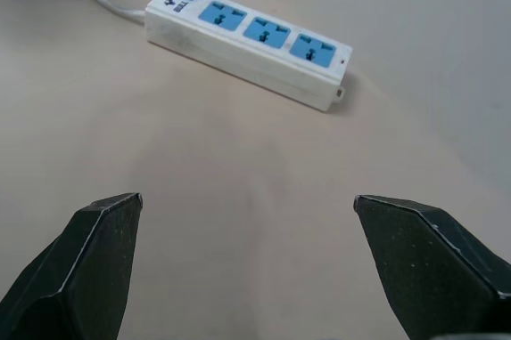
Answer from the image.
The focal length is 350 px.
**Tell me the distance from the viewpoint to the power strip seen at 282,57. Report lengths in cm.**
28.8 cm.

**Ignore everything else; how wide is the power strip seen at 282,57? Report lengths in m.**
0.060 m.

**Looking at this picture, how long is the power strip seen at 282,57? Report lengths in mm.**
174 mm.

